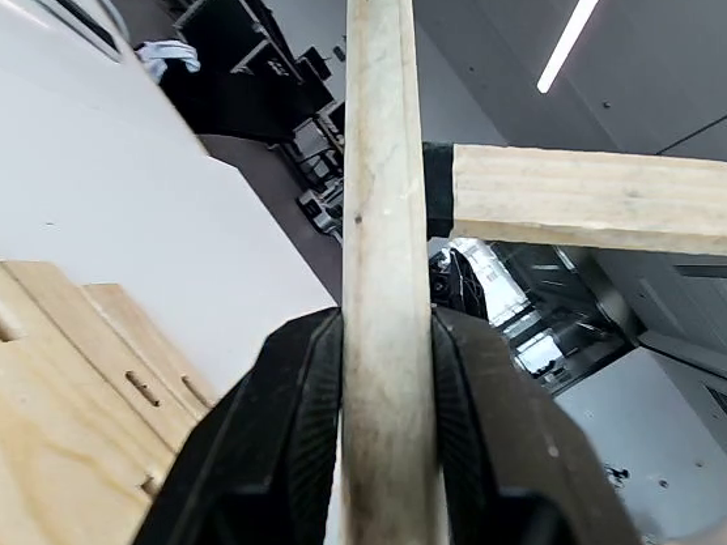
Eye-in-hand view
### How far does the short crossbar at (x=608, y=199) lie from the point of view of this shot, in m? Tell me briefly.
Seen from the camera, the short crossbar at (x=608, y=199) lies at a depth of 0.117 meters.

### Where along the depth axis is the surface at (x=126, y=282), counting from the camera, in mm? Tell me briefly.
The distance between the lens and the surface at (x=126, y=282) is 349 millimeters.

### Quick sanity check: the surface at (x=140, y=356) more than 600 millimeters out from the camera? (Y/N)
N

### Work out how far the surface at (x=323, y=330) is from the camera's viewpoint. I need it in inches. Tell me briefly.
The range from the camera to the surface at (x=323, y=330) is 3.2 inches.

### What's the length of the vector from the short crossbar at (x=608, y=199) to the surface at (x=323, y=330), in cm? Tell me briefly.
The short crossbar at (x=608, y=199) and the surface at (x=323, y=330) are 9.5 centimeters apart.

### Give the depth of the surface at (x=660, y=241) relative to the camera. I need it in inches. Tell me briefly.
The surface at (x=660, y=241) has a depth from the camera of 4.6 inches.

